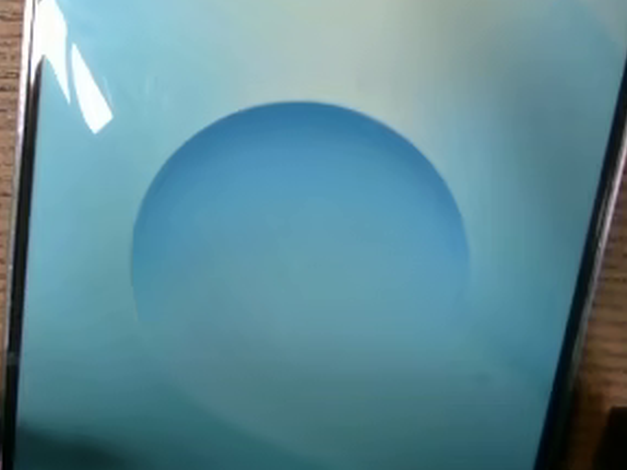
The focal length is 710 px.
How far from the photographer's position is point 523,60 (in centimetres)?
8.5

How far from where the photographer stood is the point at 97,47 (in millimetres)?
85

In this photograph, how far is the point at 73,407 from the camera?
0.09 m

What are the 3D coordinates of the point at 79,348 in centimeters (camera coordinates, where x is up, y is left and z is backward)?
(-1.4, 3.0, -9.1)

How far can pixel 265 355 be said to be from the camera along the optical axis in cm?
9.1

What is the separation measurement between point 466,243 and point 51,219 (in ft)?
0.17

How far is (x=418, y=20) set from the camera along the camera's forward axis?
0.08 meters

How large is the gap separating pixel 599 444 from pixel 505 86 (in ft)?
0.17

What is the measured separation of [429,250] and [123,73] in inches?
1.72

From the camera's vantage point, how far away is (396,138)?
0.283ft

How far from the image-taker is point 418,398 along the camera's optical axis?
0.10 metres

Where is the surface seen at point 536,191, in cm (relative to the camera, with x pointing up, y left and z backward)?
(0.6, -2.8, -8.9)

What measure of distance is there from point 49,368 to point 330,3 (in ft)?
0.19

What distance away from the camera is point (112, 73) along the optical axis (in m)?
0.09

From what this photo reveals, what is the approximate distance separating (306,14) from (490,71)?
2.3cm

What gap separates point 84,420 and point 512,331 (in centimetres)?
5.7

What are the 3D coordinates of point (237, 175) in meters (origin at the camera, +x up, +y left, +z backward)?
(0.007, 0.009, -0.087)

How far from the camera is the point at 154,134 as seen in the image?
87 mm
